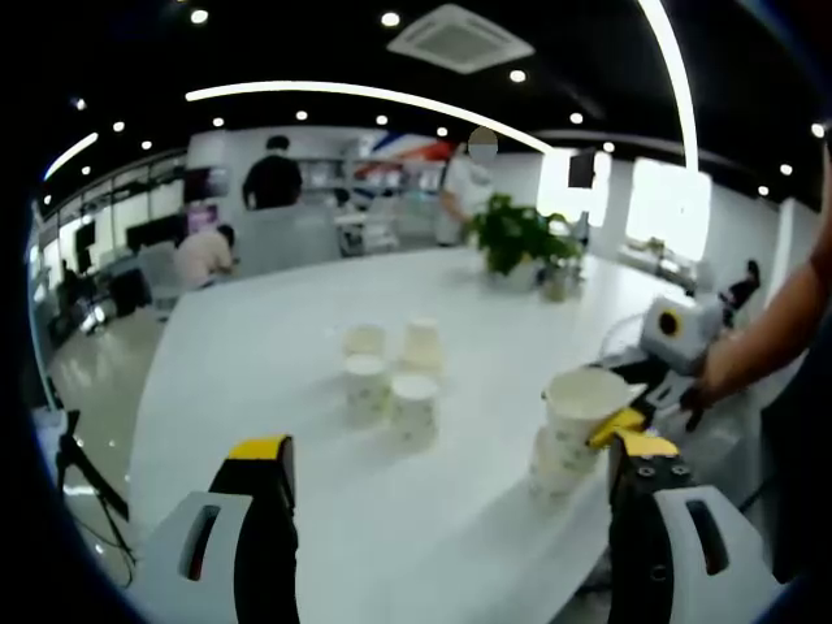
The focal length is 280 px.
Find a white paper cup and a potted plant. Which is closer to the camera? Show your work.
White paper cup: at (365, 338), depth ~ 39.4 cm
Potted plant: at (518, 243), depth ~ 79.0 cm
Depths: 39.4 < 79.0
Closer to the camera: white paper cup
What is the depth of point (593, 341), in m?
0.603
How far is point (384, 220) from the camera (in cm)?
269.6
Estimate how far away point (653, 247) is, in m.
3.190
